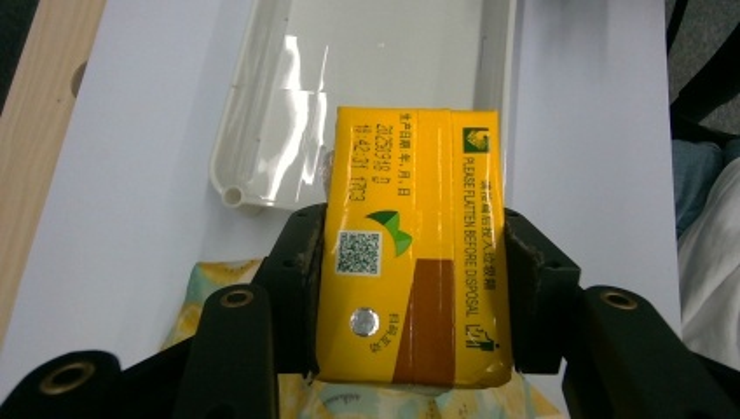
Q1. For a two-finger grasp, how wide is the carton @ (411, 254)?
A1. about 4.1 cm

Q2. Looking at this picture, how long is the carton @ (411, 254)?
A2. about 6.5 cm

